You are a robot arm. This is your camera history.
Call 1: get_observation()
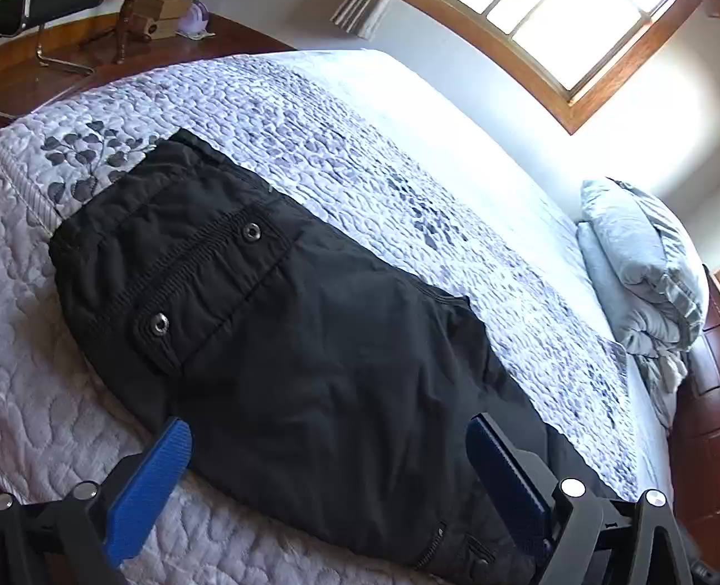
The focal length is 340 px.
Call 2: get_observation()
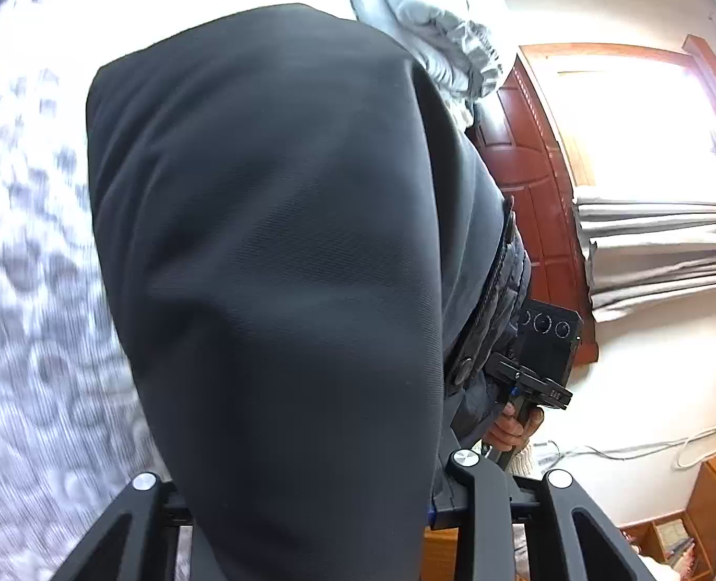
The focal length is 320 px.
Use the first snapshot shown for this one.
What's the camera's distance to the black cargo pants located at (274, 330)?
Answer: approximately 21cm
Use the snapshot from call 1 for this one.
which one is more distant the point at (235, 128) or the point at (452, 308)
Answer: the point at (235, 128)
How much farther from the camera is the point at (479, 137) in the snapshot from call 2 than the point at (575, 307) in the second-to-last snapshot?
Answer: 49cm
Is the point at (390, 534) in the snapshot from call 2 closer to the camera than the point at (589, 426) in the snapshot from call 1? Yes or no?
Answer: yes
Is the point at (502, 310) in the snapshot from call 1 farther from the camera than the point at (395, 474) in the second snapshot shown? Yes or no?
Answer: yes
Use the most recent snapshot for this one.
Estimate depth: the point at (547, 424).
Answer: approximately 122cm
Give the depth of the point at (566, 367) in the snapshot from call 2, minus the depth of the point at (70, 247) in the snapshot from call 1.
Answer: 11cm
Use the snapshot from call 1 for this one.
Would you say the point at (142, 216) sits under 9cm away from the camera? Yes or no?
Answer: no
